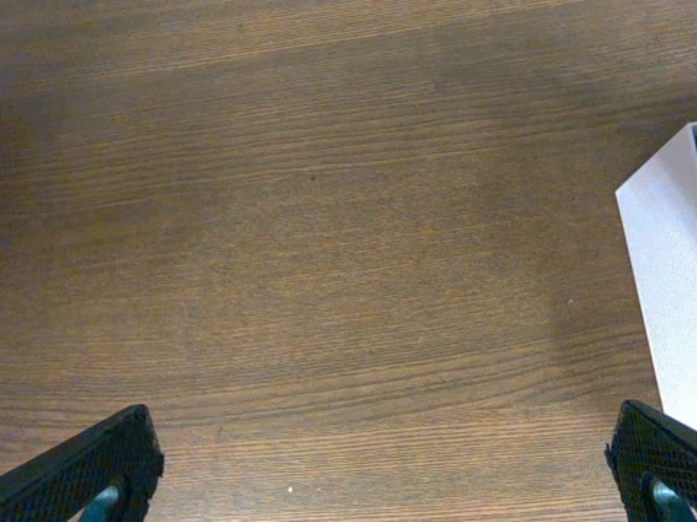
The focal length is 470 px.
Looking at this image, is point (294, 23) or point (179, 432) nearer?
point (179, 432)

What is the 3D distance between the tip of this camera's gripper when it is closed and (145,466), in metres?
0.047

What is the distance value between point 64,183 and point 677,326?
0.431 metres

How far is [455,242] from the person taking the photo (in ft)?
1.021

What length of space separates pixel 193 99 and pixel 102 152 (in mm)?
82

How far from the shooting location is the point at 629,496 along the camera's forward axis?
8.5 cm

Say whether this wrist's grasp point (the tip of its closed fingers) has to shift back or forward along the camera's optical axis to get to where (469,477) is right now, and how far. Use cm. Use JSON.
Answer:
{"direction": "forward", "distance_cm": 18.5}

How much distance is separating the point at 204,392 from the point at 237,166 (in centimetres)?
16.2

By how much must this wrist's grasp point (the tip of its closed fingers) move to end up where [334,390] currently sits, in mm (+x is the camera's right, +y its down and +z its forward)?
(-16, 50, 212)

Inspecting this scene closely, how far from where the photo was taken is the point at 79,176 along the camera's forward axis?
380 mm

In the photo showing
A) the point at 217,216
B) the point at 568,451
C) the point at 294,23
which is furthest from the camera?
the point at 294,23

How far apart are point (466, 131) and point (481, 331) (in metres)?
0.140

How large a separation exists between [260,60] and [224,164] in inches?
3.48

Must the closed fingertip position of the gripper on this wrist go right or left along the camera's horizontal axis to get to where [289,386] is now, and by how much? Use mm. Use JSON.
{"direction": "left", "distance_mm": 45}

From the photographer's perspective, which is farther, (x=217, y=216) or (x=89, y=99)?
(x=89, y=99)

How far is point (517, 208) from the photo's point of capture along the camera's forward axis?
308 millimetres

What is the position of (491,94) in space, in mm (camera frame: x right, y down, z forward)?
(102, -119, 328)

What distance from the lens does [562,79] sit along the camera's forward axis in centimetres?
32.0

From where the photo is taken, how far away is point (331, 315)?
0.318 meters

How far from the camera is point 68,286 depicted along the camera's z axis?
0.361 metres

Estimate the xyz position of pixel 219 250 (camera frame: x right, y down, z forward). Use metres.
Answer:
(-0.090, -0.008, 0.344)

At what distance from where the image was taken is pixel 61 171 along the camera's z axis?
38.4cm

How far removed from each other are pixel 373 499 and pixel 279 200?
208 mm

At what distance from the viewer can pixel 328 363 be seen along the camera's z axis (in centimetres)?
31.2

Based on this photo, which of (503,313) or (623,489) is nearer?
(623,489)

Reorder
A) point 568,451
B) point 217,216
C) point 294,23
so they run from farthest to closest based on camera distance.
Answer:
point 294,23 → point 217,216 → point 568,451

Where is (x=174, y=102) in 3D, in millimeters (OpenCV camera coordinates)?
(-134, -124, 378)
